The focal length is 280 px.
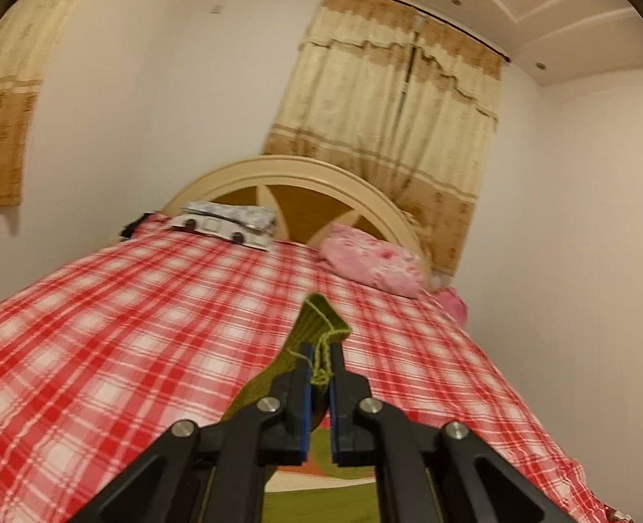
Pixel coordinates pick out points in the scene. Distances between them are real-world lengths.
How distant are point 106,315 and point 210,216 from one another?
955 millimetres

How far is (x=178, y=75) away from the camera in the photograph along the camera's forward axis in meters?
1.433

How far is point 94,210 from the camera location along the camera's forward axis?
1.401 meters

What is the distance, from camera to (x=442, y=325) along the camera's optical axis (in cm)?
111.3

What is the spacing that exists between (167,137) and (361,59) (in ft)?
4.571

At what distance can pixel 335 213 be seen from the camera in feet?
5.596

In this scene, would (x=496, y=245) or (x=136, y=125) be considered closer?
(x=136, y=125)

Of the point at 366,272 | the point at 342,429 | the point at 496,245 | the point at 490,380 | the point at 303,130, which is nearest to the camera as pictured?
the point at 342,429

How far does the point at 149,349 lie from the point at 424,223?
5.766ft

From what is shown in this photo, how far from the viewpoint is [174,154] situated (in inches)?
62.37

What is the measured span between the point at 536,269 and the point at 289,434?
2.088 metres

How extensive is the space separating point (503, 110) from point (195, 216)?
2.320 meters

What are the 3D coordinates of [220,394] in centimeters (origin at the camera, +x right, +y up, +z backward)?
(-17.8, -23.0, -42.3)

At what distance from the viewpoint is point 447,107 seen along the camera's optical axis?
5.224ft

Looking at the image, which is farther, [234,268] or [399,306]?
[399,306]

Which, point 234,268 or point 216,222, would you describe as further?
point 216,222

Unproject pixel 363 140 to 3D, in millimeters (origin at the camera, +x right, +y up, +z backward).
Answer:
(266, 785, -1654)

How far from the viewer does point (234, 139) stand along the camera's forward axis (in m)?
1.596

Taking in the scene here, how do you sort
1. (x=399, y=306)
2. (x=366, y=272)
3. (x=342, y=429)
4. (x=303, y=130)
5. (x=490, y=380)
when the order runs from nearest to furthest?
1. (x=342, y=429)
2. (x=490, y=380)
3. (x=399, y=306)
4. (x=366, y=272)
5. (x=303, y=130)

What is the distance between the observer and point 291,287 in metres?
1.030

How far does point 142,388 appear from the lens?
36.3 cm

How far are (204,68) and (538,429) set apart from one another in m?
2.487

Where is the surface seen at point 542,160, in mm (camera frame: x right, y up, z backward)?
(1725, 841, -1563)
